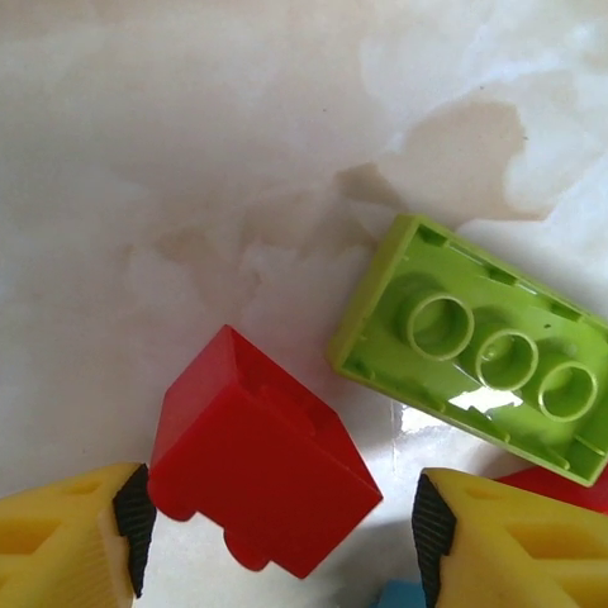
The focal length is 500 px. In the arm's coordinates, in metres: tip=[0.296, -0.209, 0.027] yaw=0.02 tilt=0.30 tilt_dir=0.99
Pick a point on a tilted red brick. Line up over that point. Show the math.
Tilted red brick: at (262, 462)
Going straight down, the gripper lands at: (283, 490)
Error right in the picture ~ -0.006 m
Error up in the picture ~ 0.014 m
Picture right, in the arm's axes = (cos(yaw), sin(yaw)) = (cos(0.02), sin(0.02)) = (1.000, 0.020)
Picture up, in the arm's axes = (-sin(yaw), cos(yaw)) = (-0.020, 1.000)
Move = error right * picture right + error up * picture up = -0.006 * (1.000, 0.020) + 0.014 * (-0.020, 1.000) = (-0.006, 0.014) m
Target = tip + move = (0.296, -0.209) + (-0.006, 0.014) = (0.290, -0.195) m
Distance to move = sqrt((-0.006)**2 + 0.014**2) = 0.015 m
Lined up to begin with (within 0.02 m)? 0.015 < 0.02, so yes
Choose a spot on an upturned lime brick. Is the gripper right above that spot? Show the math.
Upturned lime brick: at (499, 348)
Going straight down, the gripper lands at: (283, 490)
Error right in the picture ~ 0.047 m
Error up in the picture ~ 0.024 m
Picture right, in the arm's axes = (cos(yaw), sin(yaw)) = (cos(0.02), sin(0.02)) = (1.000, 0.020)
Picture up, in the arm's axes = (-sin(yaw), cos(yaw)) = (-0.020, 1.000)
Move = error right * picture right + error up * picture up = 0.047 * (1.000, 0.020) + 0.024 * (-0.020, 1.000) = (0.047, 0.025) m
Target = tip + move = (0.296, -0.209) + (0.047, 0.025) = (0.343, -0.184) m
Distance to move = sqrt(0.047**2 + 0.025**2) = 0.053 m
Lined up (within 0.02 m)? 0.053 >= 0.02, so no
